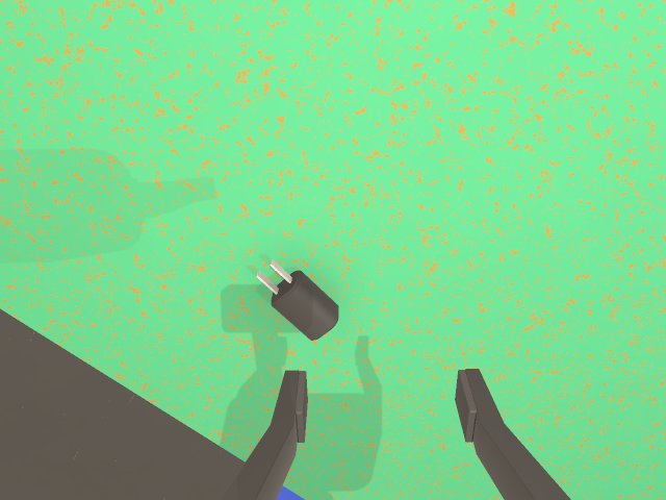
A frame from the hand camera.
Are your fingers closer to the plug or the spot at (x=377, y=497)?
the plug

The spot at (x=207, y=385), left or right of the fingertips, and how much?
left 11.4 cm

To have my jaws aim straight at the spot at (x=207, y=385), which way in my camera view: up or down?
down

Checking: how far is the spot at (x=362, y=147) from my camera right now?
33.1 cm

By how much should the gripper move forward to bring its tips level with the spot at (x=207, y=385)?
19.1 cm

